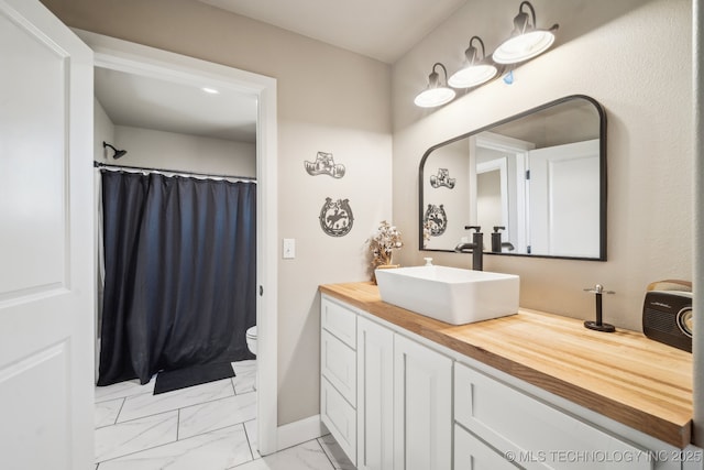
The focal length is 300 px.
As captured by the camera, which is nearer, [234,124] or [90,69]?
[90,69]

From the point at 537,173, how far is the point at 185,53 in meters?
1.80

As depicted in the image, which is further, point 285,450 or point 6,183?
point 285,450

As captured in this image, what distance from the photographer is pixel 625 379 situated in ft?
2.07

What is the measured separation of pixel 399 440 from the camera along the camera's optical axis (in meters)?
1.14

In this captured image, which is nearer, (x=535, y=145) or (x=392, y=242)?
(x=535, y=145)

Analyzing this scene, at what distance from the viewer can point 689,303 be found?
0.79 meters

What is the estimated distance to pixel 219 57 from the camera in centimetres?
160

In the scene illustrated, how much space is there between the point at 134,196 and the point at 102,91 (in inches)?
33.5

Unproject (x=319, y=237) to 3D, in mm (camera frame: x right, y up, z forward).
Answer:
(-205, -14, 1868)

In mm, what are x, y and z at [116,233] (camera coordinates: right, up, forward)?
(-2056, 10, 2578)

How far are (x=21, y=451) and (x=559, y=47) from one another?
242 cm

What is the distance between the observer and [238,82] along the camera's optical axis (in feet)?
5.34

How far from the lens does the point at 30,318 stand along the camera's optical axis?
40.1 inches

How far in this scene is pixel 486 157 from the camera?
1.49 metres

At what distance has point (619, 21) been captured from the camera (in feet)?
3.33

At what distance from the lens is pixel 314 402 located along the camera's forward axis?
1841mm

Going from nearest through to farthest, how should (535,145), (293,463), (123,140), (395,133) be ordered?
1. (535,145)
2. (293,463)
3. (395,133)
4. (123,140)

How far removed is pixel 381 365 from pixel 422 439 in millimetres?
301

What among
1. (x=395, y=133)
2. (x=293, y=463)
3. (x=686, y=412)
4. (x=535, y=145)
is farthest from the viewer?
(x=395, y=133)

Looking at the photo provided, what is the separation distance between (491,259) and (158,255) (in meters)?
2.84

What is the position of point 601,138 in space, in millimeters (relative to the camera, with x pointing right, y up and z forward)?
(893, 347, 1061)

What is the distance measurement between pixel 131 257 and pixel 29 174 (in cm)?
187
